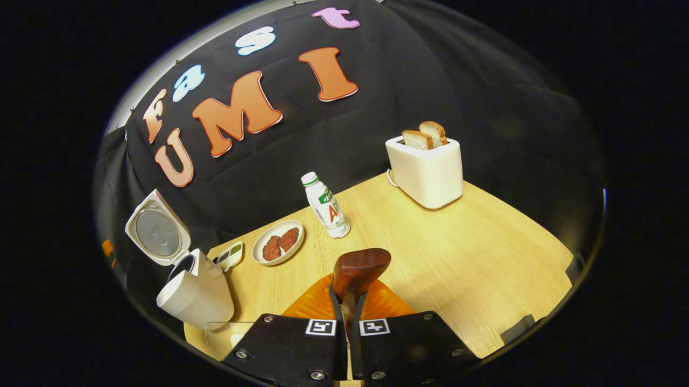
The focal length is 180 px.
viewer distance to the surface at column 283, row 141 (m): 0.613
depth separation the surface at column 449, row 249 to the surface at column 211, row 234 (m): 0.505
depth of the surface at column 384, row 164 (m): 0.729
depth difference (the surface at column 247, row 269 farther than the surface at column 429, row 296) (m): 0.240
